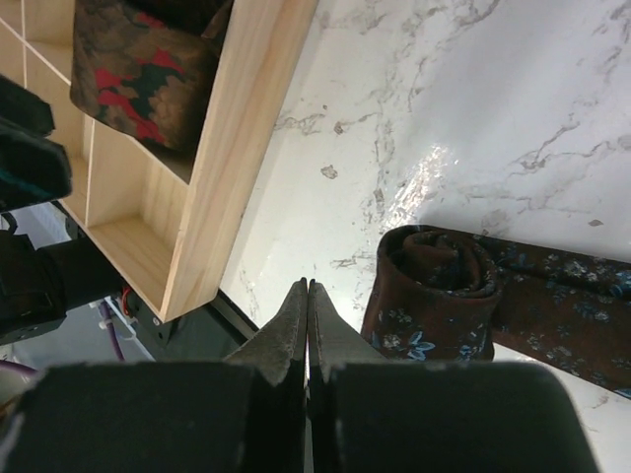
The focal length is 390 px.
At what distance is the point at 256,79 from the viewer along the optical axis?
7.95 inches

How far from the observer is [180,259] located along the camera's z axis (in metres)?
0.250

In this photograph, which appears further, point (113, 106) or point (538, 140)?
point (113, 106)

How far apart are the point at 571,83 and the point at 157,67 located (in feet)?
0.622

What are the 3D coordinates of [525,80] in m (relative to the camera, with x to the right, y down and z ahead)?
(0.086, -0.064, 0.155)

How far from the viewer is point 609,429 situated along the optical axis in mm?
168

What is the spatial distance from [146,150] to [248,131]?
69 mm

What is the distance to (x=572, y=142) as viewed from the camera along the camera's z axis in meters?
0.151

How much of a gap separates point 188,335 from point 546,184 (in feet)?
1.008

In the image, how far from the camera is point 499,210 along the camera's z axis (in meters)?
0.173

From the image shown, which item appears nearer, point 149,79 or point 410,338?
point 410,338

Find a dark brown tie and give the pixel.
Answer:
[435, 285]

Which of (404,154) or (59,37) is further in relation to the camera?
(59,37)

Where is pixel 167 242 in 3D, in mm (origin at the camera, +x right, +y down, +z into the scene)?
(-128, 5, 335)

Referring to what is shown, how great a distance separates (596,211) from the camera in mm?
152

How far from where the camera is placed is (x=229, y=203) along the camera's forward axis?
0.252 m

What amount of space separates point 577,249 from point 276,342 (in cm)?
13.9

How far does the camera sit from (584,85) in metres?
0.145
